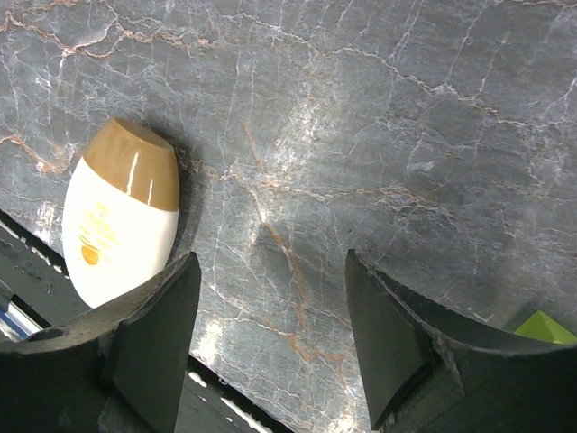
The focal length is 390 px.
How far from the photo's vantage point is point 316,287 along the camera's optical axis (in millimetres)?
167

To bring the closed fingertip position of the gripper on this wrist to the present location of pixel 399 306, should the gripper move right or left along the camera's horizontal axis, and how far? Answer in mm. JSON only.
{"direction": "right", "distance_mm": 33}

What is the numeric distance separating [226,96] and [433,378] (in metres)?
0.14

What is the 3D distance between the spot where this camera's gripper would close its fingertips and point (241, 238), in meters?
0.03

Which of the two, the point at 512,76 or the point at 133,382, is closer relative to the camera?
the point at 133,382

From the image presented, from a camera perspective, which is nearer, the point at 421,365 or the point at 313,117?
the point at 421,365

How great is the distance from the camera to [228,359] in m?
0.19

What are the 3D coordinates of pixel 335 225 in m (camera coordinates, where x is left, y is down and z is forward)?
(-0.019, 0.004, 0.160)

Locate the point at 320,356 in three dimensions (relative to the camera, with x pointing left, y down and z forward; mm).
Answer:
(-14, 62, 171)

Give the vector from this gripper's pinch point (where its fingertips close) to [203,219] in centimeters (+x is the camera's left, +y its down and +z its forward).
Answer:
(3.4, -1.6, 3.3)

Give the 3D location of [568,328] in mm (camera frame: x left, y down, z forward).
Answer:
(-96, 38, 135)

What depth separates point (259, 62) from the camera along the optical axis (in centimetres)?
16.1

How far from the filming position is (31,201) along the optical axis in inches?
8.90

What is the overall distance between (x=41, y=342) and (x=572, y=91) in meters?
0.16

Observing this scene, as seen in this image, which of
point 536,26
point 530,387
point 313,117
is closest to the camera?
point 530,387

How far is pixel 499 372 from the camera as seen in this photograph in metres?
0.05

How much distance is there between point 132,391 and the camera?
78mm

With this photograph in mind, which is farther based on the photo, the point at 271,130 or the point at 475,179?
the point at 271,130

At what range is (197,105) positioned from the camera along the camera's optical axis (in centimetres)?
17.4

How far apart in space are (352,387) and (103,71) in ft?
0.62

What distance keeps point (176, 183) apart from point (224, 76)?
0.167 feet

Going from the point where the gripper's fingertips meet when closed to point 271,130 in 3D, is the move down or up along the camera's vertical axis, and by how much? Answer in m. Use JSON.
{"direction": "up", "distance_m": 0.053}

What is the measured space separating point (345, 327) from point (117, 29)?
0.17m

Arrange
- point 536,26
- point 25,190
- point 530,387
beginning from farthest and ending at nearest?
1. point 25,190
2. point 536,26
3. point 530,387

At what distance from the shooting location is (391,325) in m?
0.09

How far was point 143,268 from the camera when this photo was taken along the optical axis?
17.7 centimetres

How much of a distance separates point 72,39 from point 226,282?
0.484 feet
